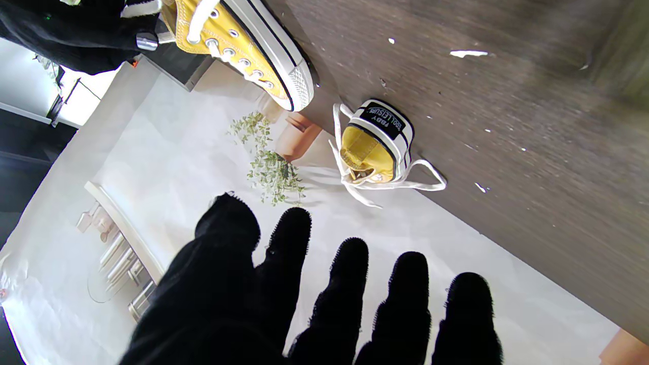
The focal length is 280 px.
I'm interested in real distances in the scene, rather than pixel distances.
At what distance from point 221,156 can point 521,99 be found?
64.9 centimetres

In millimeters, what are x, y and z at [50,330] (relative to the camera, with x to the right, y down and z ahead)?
(-776, 417, 722)

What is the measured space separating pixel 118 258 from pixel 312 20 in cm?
78.7

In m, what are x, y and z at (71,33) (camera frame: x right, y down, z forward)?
(-0.201, -0.119, 0.217)

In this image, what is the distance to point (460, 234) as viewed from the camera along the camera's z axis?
0.501 m

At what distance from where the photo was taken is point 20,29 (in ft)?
0.693

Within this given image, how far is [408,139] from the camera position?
28.9cm

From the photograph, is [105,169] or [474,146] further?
[105,169]

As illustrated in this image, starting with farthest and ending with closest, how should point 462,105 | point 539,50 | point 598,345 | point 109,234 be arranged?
point 109,234, point 598,345, point 462,105, point 539,50

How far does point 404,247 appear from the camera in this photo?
20.56 inches

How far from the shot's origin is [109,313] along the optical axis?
0.678 m

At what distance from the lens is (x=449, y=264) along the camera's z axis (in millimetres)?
497

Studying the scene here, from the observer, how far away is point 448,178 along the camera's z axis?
1.180 ft

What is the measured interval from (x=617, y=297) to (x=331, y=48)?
0.416 meters

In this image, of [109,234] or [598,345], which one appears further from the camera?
[109,234]

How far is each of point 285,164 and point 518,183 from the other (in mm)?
473

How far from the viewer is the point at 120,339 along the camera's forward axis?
2.143 feet

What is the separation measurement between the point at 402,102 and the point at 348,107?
13.3cm

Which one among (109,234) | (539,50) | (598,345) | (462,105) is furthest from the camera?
(109,234)

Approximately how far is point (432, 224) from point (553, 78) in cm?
41.8

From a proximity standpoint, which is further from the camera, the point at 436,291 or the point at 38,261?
the point at 38,261

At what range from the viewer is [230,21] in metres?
0.249

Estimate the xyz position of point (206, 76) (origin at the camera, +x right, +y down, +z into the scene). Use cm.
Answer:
(-32.1, -28.8, 75.9)
